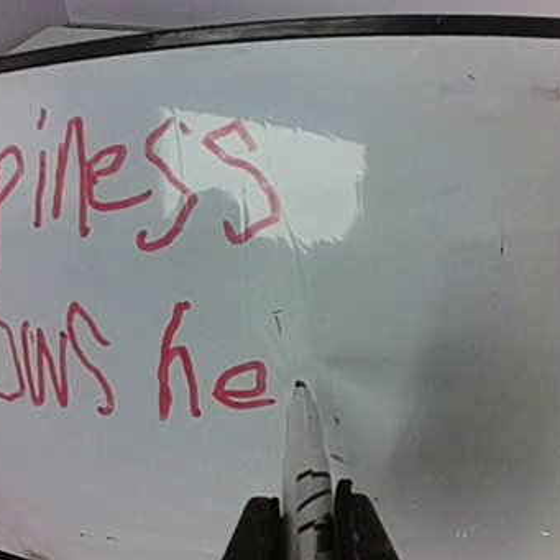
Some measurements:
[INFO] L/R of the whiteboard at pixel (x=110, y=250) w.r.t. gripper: left
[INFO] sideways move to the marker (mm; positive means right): -2
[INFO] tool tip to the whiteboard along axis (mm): 86
